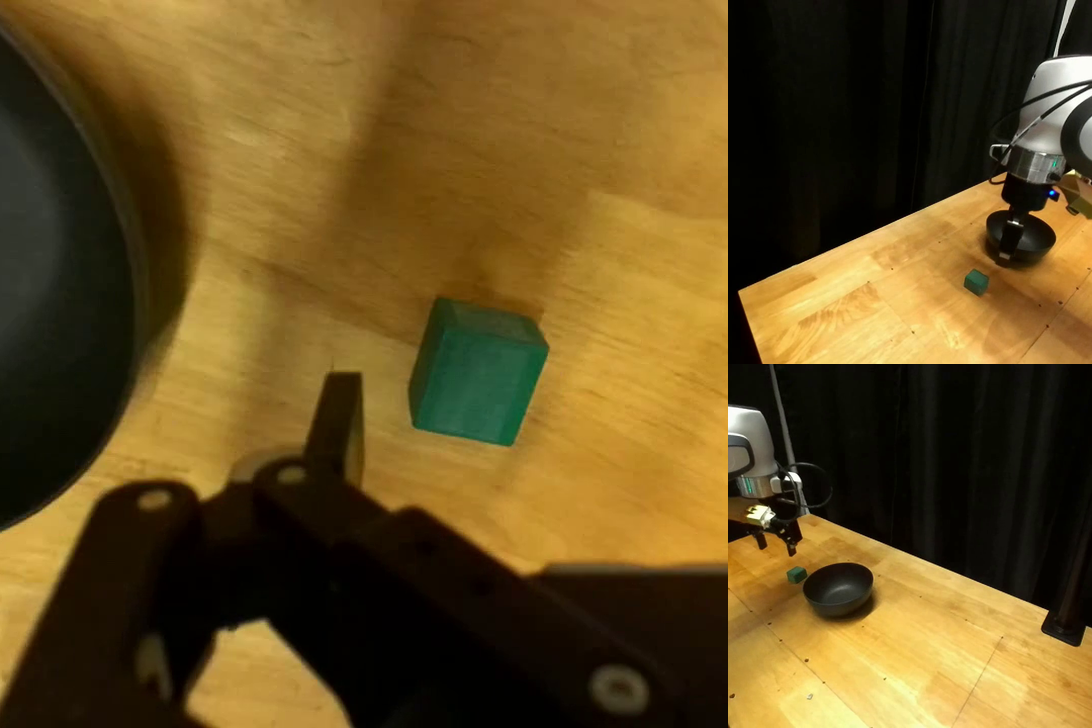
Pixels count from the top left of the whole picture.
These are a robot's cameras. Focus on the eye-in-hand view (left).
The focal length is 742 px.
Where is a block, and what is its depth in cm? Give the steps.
Pixel: (479, 379)
Opposite edges: (461, 439), (492, 308)
Span in pixels = √((492 − 461)² + (439 − 308)²) = 135 px
True span ≈ 4.6 cm
Depth = focal length × true span / span in pixels = 742 × 4.6 / 135 = 25.3 cm
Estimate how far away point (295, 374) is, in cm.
26.4
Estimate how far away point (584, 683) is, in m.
0.07
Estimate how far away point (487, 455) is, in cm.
28.4
